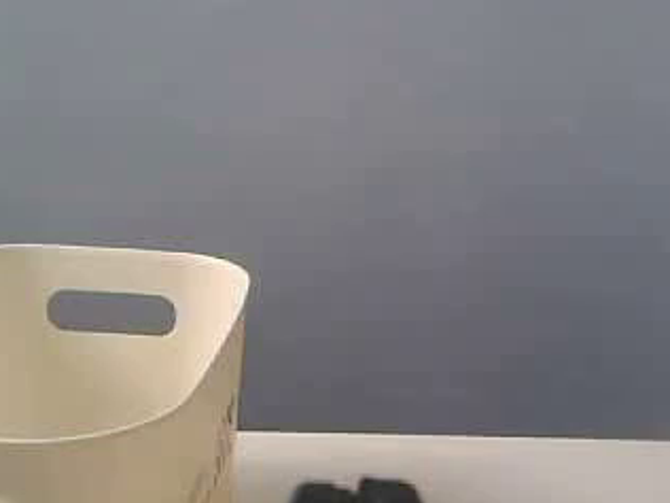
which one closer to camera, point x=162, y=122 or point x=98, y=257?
point x=98, y=257
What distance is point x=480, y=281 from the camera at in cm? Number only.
94.7
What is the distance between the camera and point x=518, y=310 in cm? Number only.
95.7
